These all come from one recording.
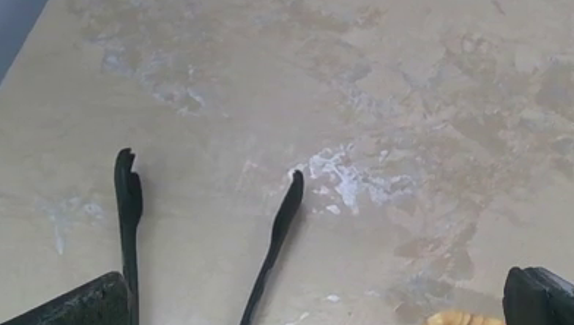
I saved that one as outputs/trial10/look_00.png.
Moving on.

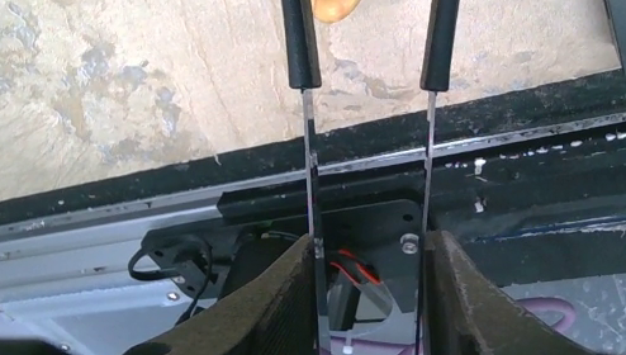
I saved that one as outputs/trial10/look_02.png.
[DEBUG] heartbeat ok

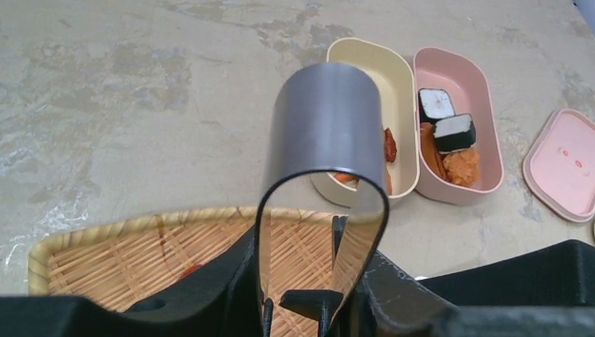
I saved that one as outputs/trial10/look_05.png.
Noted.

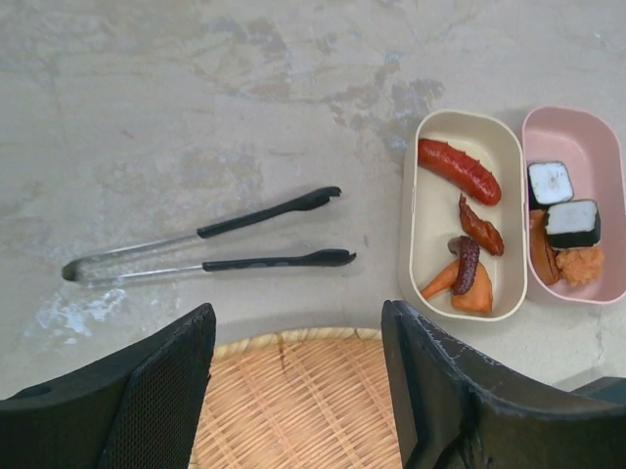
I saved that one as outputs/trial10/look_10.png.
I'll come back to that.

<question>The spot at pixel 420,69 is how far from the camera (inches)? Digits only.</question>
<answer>17.4</answer>
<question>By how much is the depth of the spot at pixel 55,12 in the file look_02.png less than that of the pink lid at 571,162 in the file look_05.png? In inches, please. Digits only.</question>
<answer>8.0</answer>
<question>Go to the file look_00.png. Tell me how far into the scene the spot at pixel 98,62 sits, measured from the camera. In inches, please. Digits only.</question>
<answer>16.3</answer>
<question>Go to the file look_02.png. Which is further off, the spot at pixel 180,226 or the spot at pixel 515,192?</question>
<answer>spot at pixel 180,226</answer>
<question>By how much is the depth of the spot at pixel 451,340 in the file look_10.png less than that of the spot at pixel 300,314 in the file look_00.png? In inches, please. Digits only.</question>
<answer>9.8</answer>
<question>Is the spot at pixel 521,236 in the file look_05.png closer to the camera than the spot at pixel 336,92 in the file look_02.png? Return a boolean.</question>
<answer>False</answer>
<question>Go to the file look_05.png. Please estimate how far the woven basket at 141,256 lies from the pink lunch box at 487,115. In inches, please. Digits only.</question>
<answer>15.2</answer>
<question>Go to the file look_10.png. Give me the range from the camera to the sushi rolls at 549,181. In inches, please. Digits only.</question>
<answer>15.2</answer>
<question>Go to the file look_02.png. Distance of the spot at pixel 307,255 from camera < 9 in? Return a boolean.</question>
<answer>True</answer>
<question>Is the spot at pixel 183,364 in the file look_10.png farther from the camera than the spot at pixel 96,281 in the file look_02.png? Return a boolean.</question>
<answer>False</answer>
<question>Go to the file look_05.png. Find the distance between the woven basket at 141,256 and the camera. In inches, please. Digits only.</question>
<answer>12.1</answer>
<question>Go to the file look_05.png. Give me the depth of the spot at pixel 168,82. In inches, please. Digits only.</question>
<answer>16.0</answer>
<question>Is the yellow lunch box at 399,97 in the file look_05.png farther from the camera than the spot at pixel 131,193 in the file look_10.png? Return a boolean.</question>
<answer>True</answer>
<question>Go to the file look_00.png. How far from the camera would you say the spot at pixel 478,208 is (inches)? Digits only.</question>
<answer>14.9</answer>
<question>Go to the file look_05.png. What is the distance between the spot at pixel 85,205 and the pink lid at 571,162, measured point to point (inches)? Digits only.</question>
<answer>21.6</answer>
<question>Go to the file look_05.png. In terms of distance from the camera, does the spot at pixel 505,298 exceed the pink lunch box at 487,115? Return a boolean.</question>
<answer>False</answer>
